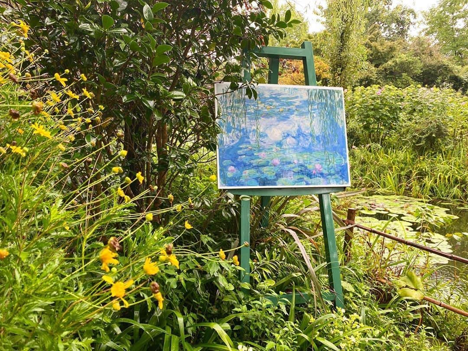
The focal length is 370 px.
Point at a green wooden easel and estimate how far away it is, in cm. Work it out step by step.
Location: (291, 191)
Opposite edges: (276, 47), (304, 302)
Size in the image = sqrt((304 - 276)^2 + (302 - 47)^2) = 257 px
Actual size: about 152.8 cm
Depth = focal length * actual size / size in the image = 370 * 152.8 / 257 = 220.0 cm
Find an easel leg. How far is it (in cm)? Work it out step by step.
Location: (331, 249)
Opposite edges: (323, 193), (339, 306)
Size in the image = sqrt((339 - 323)^2 + (306 - 193)^2) = 114 px
Actual size: about 68.0 cm
Depth = focal length * actual size / size in the image = 370 * 68.0 / 114 = 220.7 cm
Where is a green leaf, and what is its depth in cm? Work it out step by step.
Location: (411, 293)
Opposite edges: (398, 291), (423, 296)
Size in the image = sqrt((423 - 398)^2 + (296 - 291)^2) = 25 px
Actual size: about 15.3 cm
Depth = focal length * actual size / size in the image = 370 * 15.3 / 25 = 226.4 cm
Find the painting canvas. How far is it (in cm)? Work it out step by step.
Location: (281, 137)
Opposite edges: (218, 134), (346, 140)
Size in the image = sqrt((346 - 218)^2 + (140 - 134)^2) = 128 px
Actual size: about 76.6 cm
Depth = focal length * actual size / size in the image = 370 * 76.6 / 128 = 221.4 cm
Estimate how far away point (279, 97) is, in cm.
226.6
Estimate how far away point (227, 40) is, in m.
1.945
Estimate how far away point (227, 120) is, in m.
2.163
